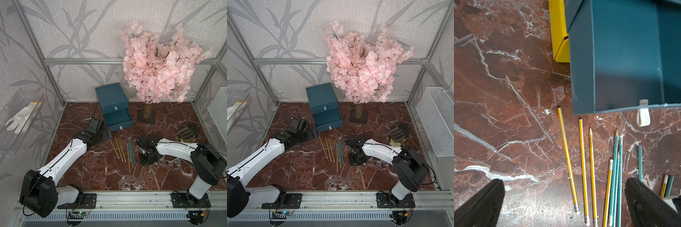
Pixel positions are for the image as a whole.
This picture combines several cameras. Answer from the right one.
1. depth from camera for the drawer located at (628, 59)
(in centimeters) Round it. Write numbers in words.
twenty-one centimetres
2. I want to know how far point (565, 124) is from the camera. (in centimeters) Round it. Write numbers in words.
twenty-five centimetres
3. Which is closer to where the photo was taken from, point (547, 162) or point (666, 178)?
point (547, 162)
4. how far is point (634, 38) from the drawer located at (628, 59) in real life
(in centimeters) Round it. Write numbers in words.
four centimetres
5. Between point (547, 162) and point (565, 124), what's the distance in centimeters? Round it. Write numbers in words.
seven centimetres
